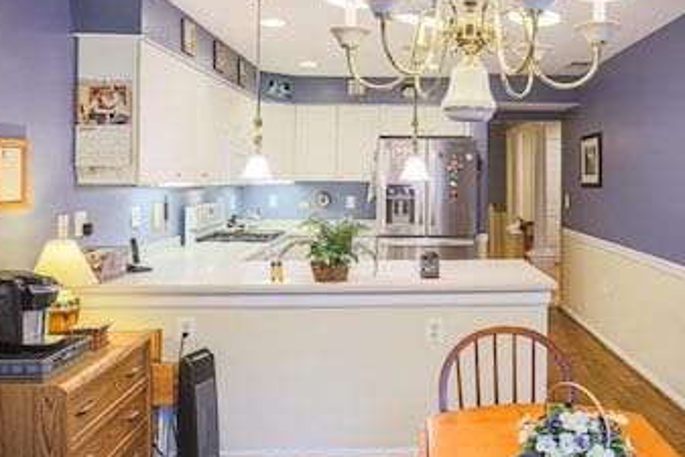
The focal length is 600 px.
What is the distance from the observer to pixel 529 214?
8.14m

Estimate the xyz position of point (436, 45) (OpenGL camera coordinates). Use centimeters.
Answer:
(27, 52, -167)

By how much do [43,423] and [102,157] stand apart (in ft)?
4.95

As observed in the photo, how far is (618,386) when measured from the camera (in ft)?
13.1

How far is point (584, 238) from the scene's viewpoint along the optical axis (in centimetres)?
549

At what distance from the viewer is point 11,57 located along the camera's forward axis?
2968 millimetres

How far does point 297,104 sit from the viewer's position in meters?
6.11

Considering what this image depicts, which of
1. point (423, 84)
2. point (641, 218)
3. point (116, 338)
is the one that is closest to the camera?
point (116, 338)

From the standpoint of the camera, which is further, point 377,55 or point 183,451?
point 377,55

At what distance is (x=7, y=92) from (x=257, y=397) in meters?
1.83

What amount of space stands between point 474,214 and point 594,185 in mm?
1153

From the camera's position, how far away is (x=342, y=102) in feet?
19.7

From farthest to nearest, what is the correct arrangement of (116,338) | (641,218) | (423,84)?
1. (423,84)
2. (641,218)
3. (116,338)

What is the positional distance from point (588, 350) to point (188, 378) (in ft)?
10.9

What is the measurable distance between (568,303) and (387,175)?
2.37 m

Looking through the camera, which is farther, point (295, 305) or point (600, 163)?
point (600, 163)

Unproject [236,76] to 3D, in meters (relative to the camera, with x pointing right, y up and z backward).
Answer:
(-0.85, 1.30, -5.26)

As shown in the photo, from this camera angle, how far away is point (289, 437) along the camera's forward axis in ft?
10.8

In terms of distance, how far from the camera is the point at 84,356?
8.88 ft

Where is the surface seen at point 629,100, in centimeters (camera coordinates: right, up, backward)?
(223, 100, -433)

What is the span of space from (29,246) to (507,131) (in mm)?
6968

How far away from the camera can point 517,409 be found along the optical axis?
6.53 feet

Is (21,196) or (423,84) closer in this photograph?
(21,196)
